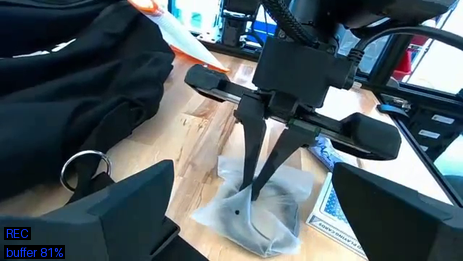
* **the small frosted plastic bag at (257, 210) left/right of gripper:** right
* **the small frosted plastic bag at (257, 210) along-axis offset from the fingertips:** 87 millimetres
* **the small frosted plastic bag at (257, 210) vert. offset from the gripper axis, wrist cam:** down 90 millimetres
